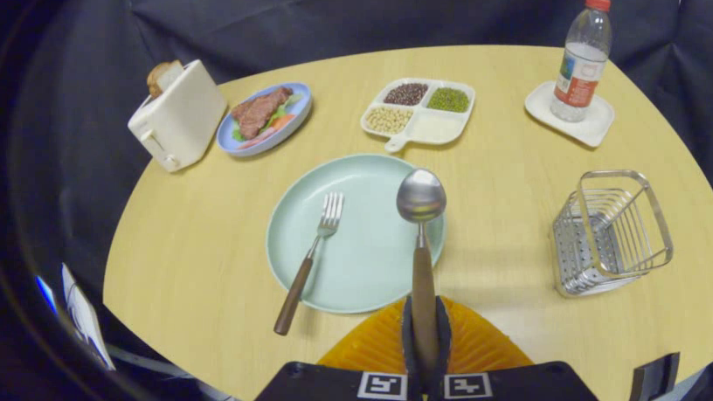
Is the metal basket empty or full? The metal basket is empty.
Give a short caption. Gripper holding a spoon over a table
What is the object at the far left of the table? It is a white toaster with bread in it.
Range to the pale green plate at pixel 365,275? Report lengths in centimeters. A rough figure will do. approximately 29 cm
